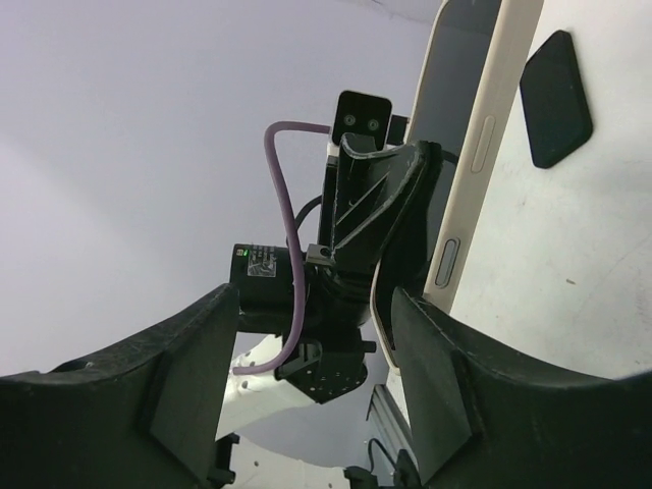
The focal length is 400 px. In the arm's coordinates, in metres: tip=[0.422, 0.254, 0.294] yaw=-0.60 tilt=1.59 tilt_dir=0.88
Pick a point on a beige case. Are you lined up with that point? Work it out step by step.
Beige case: pixel (517, 20)
Going straight down, the gripper lands: right of the picture
Gap right in the picture ≈ 0.095 m (as if seen from straight overhead; perspective puts the point's pixel left of the landing spot)
Gap up in the picture ≈ 0.035 m
Picture right, in the arm's axes = (cos(yaw), sin(yaw)) = (cos(-0.60), sin(-0.60)) = (0.825, -0.565)
Picture up, in the arm's axes = (-sin(yaw), cos(yaw)) = (0.565, 0.825)
Move = gap right * picture right + gap up * picture up = 0.095 * (0.825, -0.565) + 0.035 * (0.565, 0.825) = (0.098, -0.025) m
Goal = tip + move = (0.422, 0.254) + (0.098, -0.025) = (0.520, 0.229) m
Length of the move = sqrt(0.098^2 + (-0.025)^2) = 0.101 m
Lined up (within 0.02 m)? 0.101 >= 0.02, so no
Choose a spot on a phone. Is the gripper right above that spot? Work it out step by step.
Phone: pixel (555, 106)
Going straight down, the gripper lands: right of the picture
Gap right in the picture ≈ -0.018 m
Gap up in the picture ≈ 0.324 m
Picture right, in the arm's axes = (cos(yaw), sin(yaw)) = (cos(-0.60), sin(-0.60)) = (0.825, -0.565)
Picture up, in the arm's axes = (-sin(yaw), cos(yaw)) = (0.565, 0.825)
Move = gap right * picture right + gap up * picture up = -0.018 * (0.825, -0.565) + 0.324 * (0.565, 0.825) = (0.168, 0.277) m
Goal = tip + move = (0.422, 0.254) + (0.168, 0.277) = (0.590, 0.531) m
Length of the move = sqrt(0.168^2 + 0.277^2) = 0.324 m
Lined up (within 0.02 m)? 0.324 >= 0.02, so no
